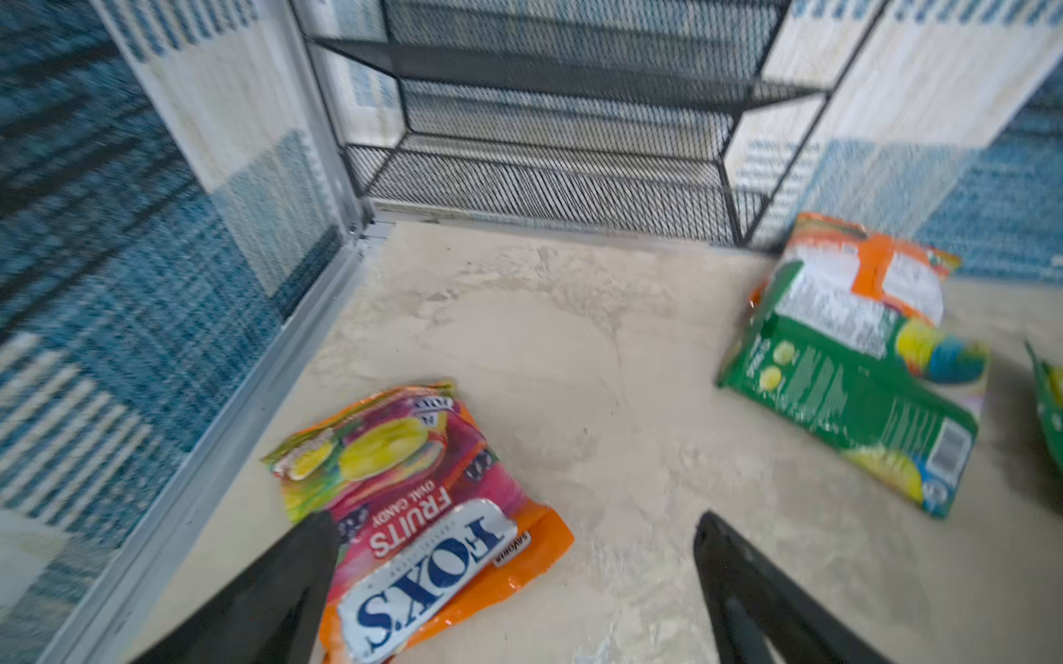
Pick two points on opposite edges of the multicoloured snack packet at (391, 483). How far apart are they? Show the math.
Real span: about 14.2 cm
Opposite edges: (352, 405), (461, 620)
Apparent span = sqrt((461 - 352)^2 + (620 - 405)^2) = 241 px
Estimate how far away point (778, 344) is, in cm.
28.8
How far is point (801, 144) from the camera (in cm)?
36.2
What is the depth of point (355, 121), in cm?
39.9
